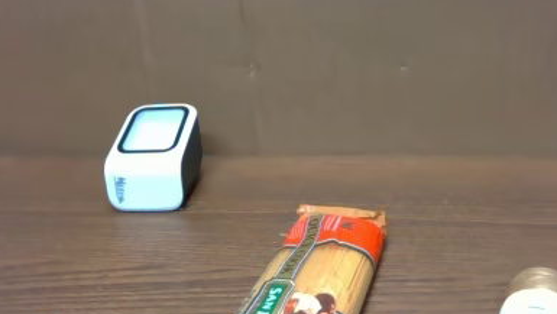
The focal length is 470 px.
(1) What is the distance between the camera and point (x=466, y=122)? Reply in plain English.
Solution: Depth: 59.4 cm.
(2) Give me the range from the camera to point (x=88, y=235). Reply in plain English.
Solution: Its depth is about 50.3 cm.
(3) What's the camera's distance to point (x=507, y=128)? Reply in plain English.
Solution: Around 58.5 cm.
